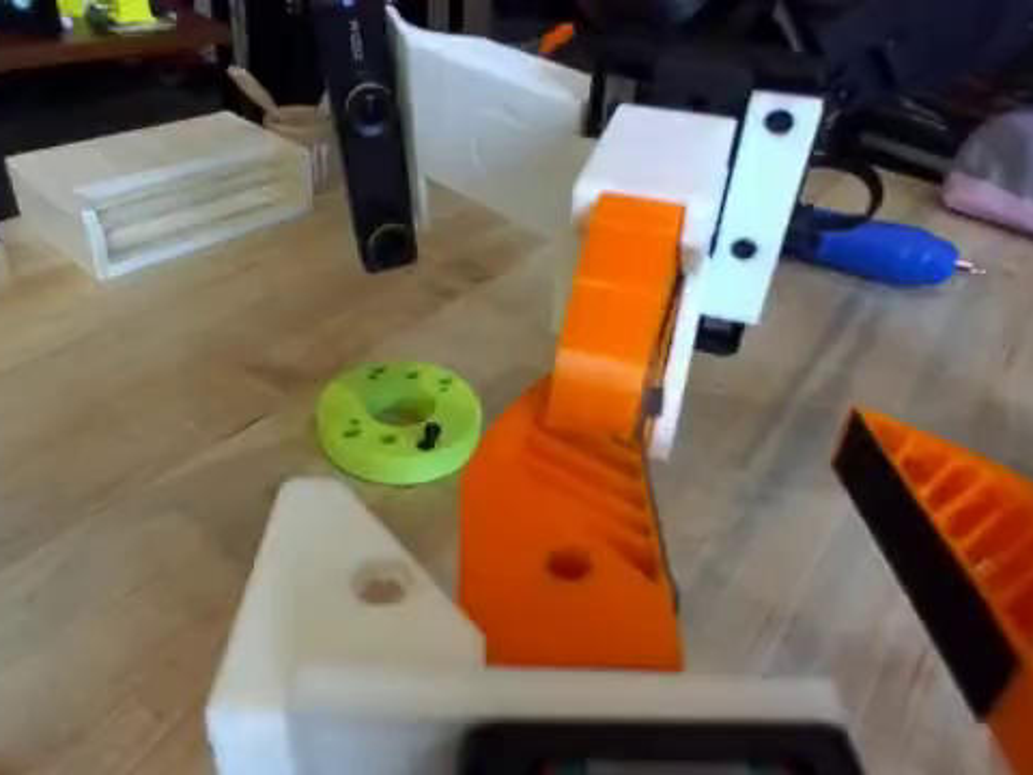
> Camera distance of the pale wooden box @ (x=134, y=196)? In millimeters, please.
556
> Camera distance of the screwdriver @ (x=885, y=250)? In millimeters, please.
616
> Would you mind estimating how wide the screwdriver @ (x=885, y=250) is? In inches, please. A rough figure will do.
2
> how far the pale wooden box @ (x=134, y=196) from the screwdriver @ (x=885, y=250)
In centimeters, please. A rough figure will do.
57
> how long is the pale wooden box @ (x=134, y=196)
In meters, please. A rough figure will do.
0.21
